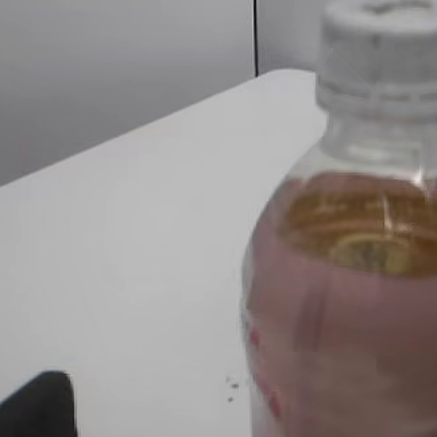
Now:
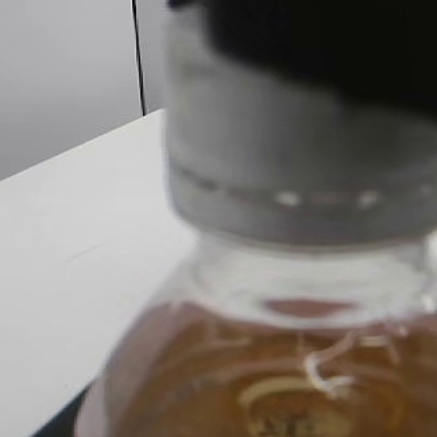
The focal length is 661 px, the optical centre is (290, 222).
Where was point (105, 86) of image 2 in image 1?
[224, 51]
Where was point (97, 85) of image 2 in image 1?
[217, 50]
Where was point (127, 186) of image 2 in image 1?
[241, 139]
